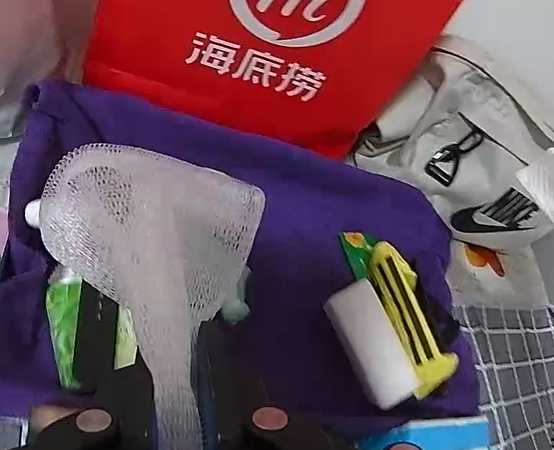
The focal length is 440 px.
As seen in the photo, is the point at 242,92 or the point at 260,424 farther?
the point at 242,92

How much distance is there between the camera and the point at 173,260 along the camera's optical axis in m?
0.109

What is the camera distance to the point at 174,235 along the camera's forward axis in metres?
0.113

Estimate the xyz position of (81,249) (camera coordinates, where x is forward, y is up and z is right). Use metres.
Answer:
(0.101, -0.006, -0.048)

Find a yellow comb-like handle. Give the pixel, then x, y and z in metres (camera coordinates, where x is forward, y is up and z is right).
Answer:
[409, 319], at (0.283, -0.062, 0.091)

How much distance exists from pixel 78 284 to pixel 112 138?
0.385 feet

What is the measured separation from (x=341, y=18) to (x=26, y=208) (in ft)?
0.736

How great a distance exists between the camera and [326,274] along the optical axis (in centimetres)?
33.8

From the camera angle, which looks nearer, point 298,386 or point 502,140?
point 298,386

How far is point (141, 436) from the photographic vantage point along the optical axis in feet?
0.236

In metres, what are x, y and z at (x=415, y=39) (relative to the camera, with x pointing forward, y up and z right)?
(0.282, 0.127, 0.104)

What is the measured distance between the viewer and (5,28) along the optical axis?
194 millimetres

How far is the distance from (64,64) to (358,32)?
21.4cm

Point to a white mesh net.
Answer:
(154, 226)

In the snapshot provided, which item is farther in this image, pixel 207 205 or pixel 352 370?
pixel 352 370

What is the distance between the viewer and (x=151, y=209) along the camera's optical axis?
4.40 inches

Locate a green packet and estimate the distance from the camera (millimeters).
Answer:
[65,327], 193 millimeters

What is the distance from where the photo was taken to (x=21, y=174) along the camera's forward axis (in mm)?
216

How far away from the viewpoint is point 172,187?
120mm

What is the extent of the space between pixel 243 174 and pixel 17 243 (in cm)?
18.4

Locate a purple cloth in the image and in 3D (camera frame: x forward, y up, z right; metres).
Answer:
[298, 191], at (0.362, 0.027, 0.018)
